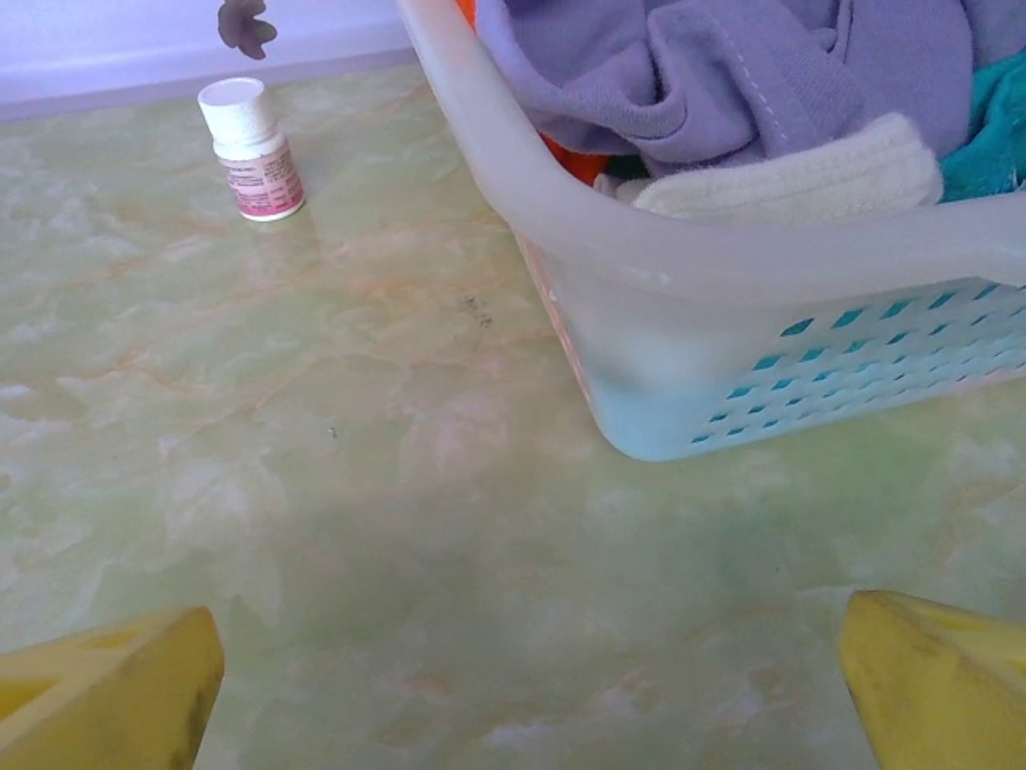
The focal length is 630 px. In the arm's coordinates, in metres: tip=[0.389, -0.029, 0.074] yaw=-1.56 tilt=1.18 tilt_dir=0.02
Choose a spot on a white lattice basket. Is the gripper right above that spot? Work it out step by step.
White lattice basket: pixel (642, 241)
Going straight down, the gripper lands at: (536, 739)
Gap right in the image ≈ 0.017 m
Gap up in the image ≈ 0.039 m
Image right, in the arm's axes = (cos(yaw), sin(yaw)) = (cos(-1.56), sin(-1.56)) = (0.011, -1.000)
Image up, in the arm's axes = (-sin(yaw), cos(yaw)) = (1.000, 0.011)
Move = gap right · image right + gap up · image up = 0.017 · (0.011, -1.000) + 0.039 · (1.000, 0.011) = (0.039, -0.017) m
New position = tip + move = (0.389, -0.029) + (0.039, -0.017) = (0.428, -0.046) m
Distance to move = √(0.039² + (-0.017)²) = 0.043 m
Lined up (within 0.02 m)? 0.043 ≥ 0.02, so no
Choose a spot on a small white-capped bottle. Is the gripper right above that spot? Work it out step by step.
Small white-capped bottle: pixel (252, 148)
Going straight down, the gripper lands at: (536, 739)
Gap right in the image ≈ -0.106 m
Gap up in the image ≈ 0.200 m
Image right, in the arm's axes = (cos(yaw), sin(yaw)) = (cos(-1.56), sin(-1.56)) = (0.011, -1.000)
Image up, in the arm's axes = (-sin(yaw), cos(yaw)) = (1.000, 0.011)
Move = gap right · image right + gap up · image up = -0.106 · (0.011, -1.000) + 0.200 · (1.000, 0.011) = (0.199, 0.108) m
New position = tip + move = (0.389, -0.029) + (0.199, 0.108) = (0.588, 0.079) m
Distance to move = √(0.199² + 0.108²) = 0.226 m
Lined up (within 0.02 m)? 0.226 ≥ 0.02, so no
